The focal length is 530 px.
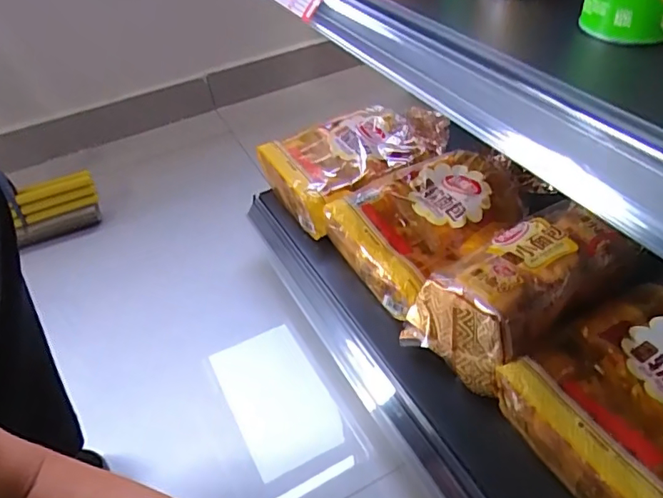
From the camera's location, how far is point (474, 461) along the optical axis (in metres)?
0.503

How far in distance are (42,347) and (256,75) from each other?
74.9 cm

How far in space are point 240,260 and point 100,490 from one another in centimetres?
46.1

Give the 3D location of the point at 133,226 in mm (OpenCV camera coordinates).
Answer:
(-341, -39, 918)

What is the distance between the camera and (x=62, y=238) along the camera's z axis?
892 mm

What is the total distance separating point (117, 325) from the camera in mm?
861

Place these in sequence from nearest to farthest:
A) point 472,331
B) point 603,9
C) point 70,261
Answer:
point 603,9 < point 472,331 < point 70,261

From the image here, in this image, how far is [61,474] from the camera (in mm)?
353

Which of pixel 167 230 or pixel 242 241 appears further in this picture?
pixel 167 230

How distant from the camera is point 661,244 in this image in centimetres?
24.6

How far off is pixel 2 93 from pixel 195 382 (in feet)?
2.155

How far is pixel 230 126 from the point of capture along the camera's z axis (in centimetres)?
112.6

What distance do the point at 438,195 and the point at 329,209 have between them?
132mm

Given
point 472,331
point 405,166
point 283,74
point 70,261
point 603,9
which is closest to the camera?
point 603,9

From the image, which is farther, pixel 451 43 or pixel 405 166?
pixel 405 166

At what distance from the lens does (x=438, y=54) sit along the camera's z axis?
38.3 centimetres

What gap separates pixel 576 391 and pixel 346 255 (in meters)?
0.290

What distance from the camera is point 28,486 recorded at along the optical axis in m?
0.334

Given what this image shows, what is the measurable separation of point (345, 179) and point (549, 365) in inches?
13.47

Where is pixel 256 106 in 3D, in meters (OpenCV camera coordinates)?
(-0.162, -0.310, 1.137)

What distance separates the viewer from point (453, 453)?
50.3cm

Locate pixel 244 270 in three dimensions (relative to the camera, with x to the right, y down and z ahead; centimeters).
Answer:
(-12.9, 3.1, 78.5)

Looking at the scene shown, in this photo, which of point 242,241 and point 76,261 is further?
point 76,261
